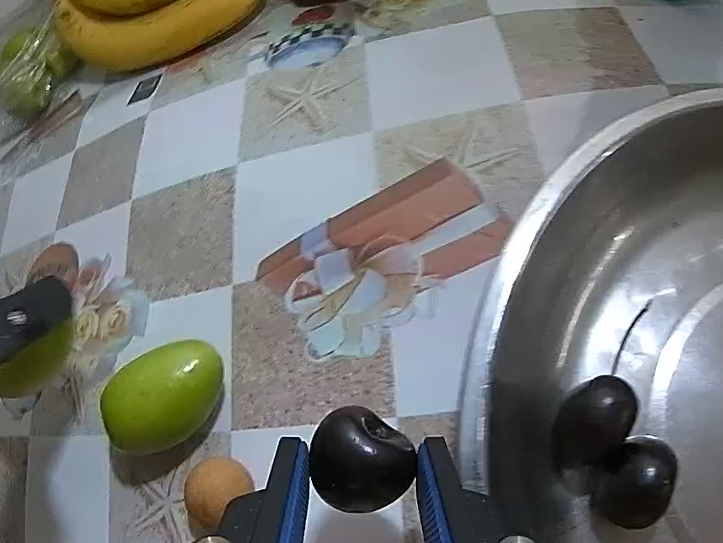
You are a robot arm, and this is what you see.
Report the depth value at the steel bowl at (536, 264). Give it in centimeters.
15 cm
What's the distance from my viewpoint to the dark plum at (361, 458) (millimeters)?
113 mm
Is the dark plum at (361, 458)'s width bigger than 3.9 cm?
no
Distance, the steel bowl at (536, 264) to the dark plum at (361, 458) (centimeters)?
8 cm
